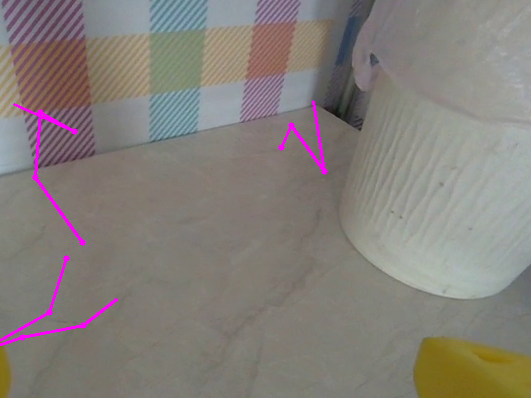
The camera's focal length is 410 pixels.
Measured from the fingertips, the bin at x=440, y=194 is 36.0cm away.
